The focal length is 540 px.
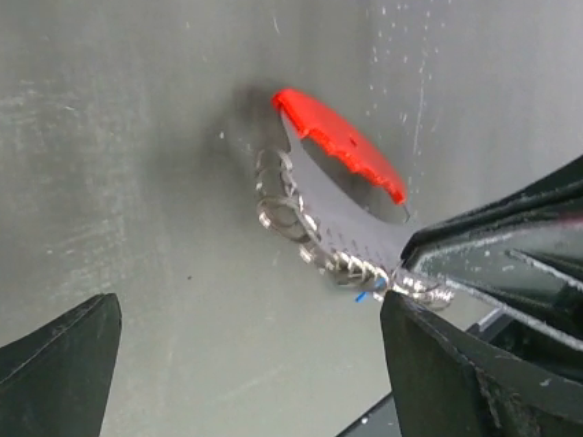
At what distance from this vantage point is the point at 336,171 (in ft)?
0.894

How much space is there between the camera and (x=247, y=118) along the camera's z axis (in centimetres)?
22.6

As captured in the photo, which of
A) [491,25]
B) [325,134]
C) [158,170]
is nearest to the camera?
[158,170]

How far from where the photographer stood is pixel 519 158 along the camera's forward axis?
437mm

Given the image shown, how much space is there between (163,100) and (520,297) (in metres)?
0.158

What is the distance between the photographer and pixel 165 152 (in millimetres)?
200

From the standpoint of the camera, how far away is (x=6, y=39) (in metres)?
0.153

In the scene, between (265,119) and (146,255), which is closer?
(146,255)

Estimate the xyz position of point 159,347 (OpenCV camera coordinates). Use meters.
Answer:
(-0.054, 0.053, 0.213)

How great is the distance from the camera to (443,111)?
0.342 metres

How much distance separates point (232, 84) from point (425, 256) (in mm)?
102

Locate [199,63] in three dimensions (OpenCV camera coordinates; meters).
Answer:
(-0.035, -0.059, 0.205)

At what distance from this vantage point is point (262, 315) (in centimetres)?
25.5

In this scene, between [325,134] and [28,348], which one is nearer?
[28,348]

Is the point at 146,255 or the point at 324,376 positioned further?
the point at 324,376

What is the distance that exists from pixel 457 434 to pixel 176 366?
0.491ft

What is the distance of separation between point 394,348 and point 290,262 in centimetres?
12.9

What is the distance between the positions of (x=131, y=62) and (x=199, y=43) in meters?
0.031

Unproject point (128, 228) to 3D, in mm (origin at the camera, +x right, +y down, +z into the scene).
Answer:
(-60, 4, 193)

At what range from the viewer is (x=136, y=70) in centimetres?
18.6

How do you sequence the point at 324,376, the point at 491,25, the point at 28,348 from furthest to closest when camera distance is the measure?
1. the point at 491,25
2. the point at 324,376
3. the point at 28,348

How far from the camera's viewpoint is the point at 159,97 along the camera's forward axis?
19.4cm

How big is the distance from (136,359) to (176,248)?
47mm
